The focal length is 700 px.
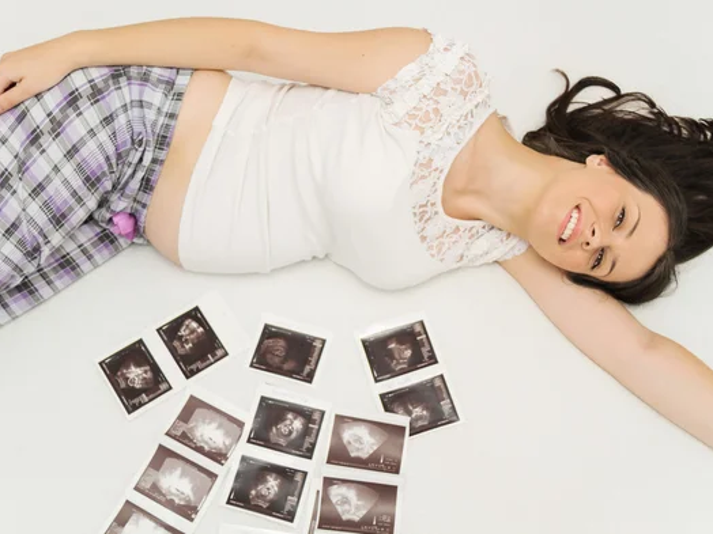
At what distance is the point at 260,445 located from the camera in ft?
4.66

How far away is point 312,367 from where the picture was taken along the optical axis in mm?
1476

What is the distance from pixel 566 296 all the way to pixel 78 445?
1.05 meters

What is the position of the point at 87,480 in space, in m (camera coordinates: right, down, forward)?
(-0.53, 0.42, 1.37)

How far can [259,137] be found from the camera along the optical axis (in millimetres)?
1380

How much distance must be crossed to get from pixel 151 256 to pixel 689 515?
1.25m

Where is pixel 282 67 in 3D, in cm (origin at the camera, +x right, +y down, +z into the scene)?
(-14, -39, 135)

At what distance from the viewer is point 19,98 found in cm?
129

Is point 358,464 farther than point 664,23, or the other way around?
point 664,23

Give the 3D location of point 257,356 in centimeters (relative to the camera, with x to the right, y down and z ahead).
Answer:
(-21, 19, 147)

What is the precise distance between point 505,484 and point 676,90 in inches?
41.0

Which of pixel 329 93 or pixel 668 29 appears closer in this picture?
pixel 329 93

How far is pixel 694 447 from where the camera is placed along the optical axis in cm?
146

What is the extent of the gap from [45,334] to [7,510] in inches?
13.8

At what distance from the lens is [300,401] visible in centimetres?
145

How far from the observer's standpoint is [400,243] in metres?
1.35

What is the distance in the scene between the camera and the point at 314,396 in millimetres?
1464

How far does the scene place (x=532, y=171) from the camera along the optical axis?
4.43ft

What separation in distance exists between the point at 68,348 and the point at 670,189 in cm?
124

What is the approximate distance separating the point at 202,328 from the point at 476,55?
3.12 ft

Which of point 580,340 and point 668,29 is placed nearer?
point 580,340
